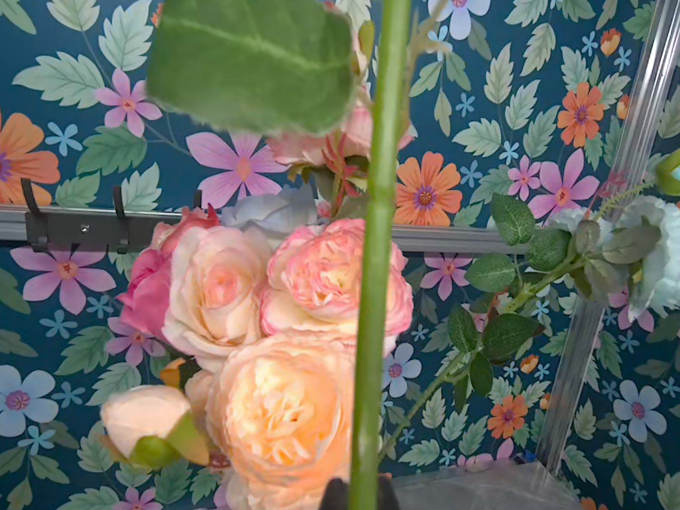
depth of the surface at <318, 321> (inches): 8.2
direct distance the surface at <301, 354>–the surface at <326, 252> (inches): 2.0
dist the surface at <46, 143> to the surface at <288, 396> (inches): 17.3
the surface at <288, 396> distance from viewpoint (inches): 7.0
